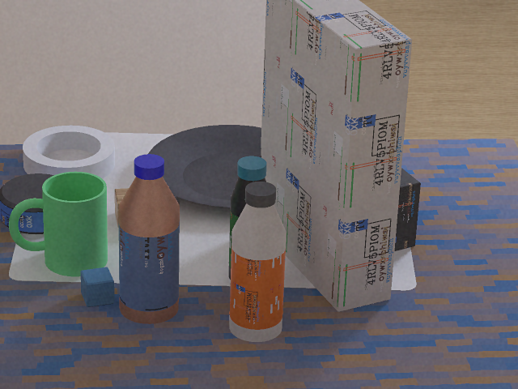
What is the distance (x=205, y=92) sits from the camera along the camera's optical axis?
336.9 centimetres

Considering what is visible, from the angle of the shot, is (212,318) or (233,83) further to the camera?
(233,83)

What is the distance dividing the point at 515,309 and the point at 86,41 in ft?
5.66

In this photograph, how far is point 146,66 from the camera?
3330 mm

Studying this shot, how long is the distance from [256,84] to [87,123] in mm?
352

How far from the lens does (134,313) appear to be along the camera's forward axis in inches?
66.40

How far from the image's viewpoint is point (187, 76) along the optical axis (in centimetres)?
334.8

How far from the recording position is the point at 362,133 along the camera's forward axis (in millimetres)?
1624

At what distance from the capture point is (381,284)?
1727mm

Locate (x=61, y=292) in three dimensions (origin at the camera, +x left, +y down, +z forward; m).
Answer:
(0.207, 0.103, 1.735)

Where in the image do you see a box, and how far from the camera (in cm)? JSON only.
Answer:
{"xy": [336, 141], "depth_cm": 164.8}

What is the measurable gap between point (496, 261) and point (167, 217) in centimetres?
39.8

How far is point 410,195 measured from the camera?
1.80 meters

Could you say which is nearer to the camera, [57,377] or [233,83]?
[57,377]

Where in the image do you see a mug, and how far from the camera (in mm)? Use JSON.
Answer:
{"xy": [69, 223], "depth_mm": 1731}

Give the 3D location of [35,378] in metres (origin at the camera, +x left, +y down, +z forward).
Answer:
(0.216, 0.177, 1.601)

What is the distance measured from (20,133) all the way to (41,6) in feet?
0.93

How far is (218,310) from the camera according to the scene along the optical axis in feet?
5.63
